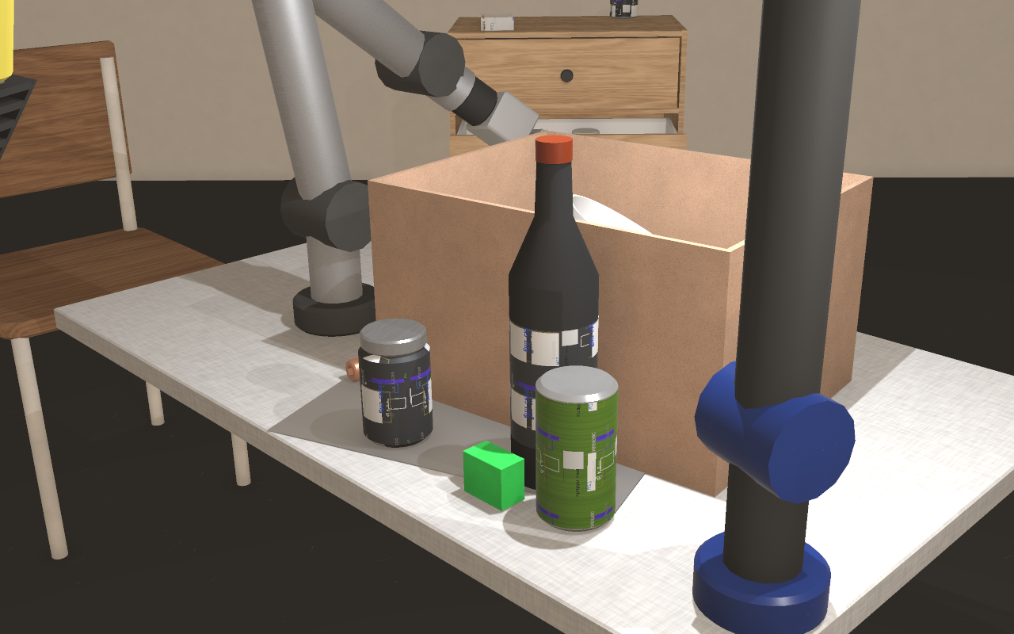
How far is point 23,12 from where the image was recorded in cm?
443.2

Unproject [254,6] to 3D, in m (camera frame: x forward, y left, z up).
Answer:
(1.171, 0.268, 0.330)

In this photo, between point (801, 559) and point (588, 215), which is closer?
point (801, 559)

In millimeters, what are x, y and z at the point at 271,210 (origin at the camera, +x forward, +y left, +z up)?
(4197, 899, 406)

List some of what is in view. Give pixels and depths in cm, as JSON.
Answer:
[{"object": "block", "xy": [493, 475], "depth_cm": 92.1}, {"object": "can", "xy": [576, 447], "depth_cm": 86.3}]

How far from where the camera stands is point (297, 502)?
2.176m

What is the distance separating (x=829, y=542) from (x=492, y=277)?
37.9 cm

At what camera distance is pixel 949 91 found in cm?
440.6

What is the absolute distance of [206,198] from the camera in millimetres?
4376

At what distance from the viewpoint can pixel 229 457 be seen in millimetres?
2352

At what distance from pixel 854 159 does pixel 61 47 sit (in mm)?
3299

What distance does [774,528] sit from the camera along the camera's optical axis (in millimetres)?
752

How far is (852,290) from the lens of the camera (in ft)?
3.631

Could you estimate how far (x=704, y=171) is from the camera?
3.911 ft

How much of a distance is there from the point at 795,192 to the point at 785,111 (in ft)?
0.164

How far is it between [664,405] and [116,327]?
28.61 inches

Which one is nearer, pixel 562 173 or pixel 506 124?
pixel 562 173

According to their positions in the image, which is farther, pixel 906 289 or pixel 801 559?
pixel 906 289
